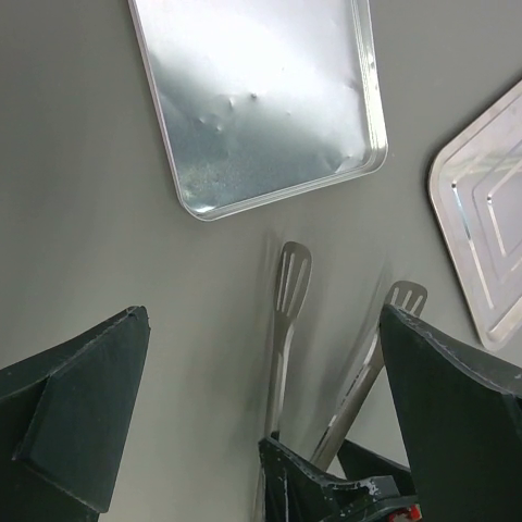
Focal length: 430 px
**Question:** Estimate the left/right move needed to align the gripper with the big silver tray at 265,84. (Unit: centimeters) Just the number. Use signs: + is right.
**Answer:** +0.1

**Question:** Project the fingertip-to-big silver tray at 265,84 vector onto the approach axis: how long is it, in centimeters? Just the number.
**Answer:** 21.2

